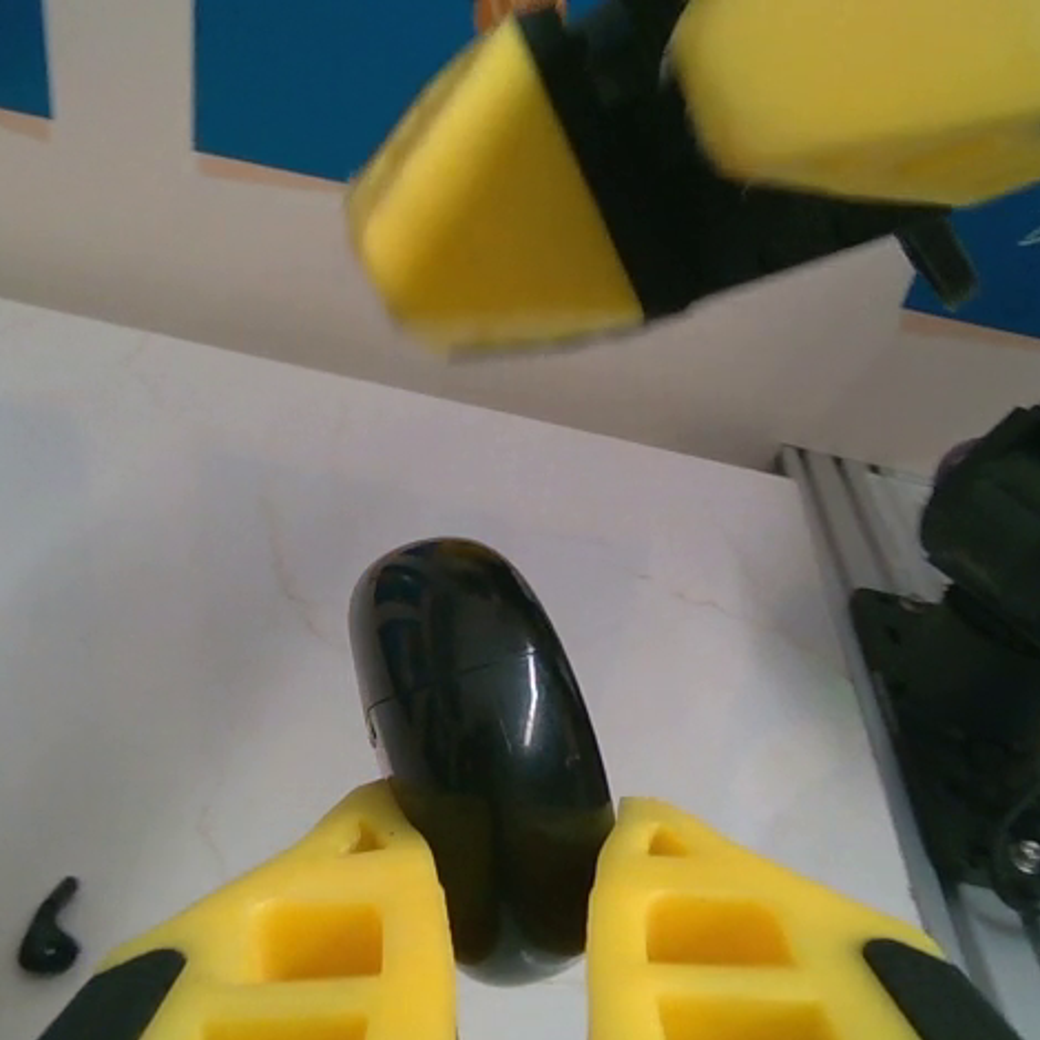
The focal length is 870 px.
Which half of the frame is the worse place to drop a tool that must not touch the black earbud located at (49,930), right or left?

left

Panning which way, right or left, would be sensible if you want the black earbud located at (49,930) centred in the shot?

left

